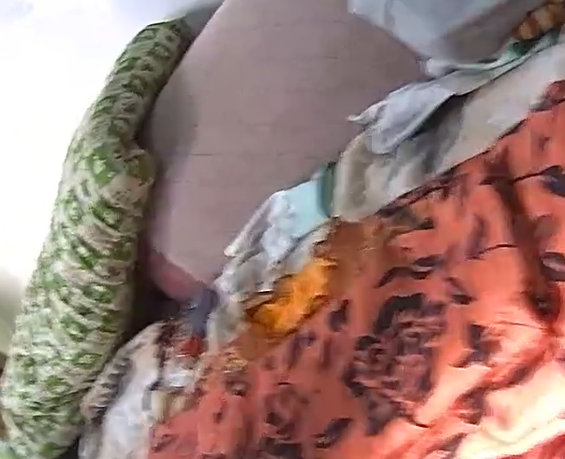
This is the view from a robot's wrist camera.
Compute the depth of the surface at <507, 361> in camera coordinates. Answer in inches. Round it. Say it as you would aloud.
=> eight inches
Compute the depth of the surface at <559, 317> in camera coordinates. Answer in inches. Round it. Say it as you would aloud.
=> eight inches
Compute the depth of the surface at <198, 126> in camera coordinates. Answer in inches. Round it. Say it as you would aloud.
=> twenty-four inches
